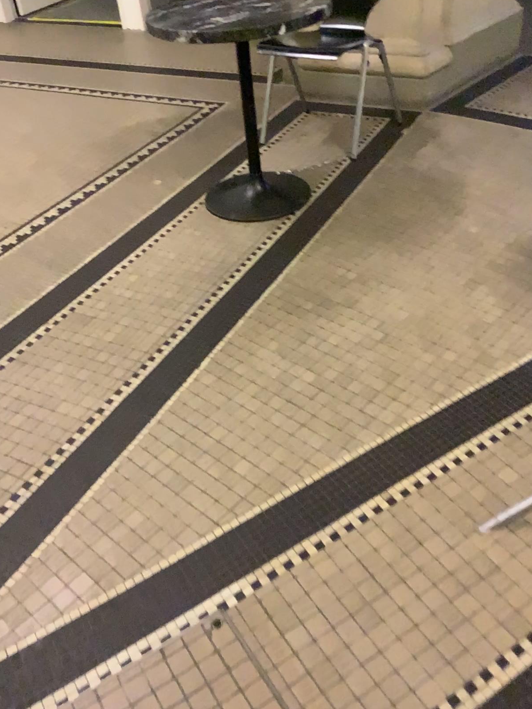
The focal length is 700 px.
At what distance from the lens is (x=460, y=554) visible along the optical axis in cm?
146

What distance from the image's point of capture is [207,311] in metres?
2.23

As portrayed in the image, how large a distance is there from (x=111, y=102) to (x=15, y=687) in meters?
3.35

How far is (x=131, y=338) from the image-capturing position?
215cm

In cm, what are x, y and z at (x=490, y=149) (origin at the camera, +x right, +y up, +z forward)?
(97, 89, 301)

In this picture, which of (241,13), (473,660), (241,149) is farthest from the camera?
(241,149)

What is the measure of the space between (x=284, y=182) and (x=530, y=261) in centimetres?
108

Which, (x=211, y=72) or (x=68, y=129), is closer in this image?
(x=68, y=129)

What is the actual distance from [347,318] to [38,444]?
953mm

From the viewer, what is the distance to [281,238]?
256 centimetres

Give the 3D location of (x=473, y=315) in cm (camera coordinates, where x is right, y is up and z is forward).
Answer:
(62, 12, 210)

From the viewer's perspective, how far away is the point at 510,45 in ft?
12.9

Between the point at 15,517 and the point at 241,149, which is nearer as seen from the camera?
the point at 15,517

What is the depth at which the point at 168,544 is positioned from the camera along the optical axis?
154cm

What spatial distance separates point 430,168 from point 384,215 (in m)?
0.45

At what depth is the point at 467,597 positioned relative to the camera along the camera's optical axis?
1.39m

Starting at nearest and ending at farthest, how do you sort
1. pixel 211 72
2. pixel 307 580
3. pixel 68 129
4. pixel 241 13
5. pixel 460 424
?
pixel 307 580
pixel 460 424
pixel 241 13
pixel 68 129
pixel 211 72

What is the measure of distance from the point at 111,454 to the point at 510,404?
3.34 feet

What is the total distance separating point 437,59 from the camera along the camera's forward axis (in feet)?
11.4

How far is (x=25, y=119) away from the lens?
12.7 feet

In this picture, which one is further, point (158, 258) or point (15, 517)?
point (158, 258)

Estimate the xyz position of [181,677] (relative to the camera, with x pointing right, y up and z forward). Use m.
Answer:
(-0.16, -0.59, 1.32)

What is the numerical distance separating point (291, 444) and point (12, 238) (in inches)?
62.8
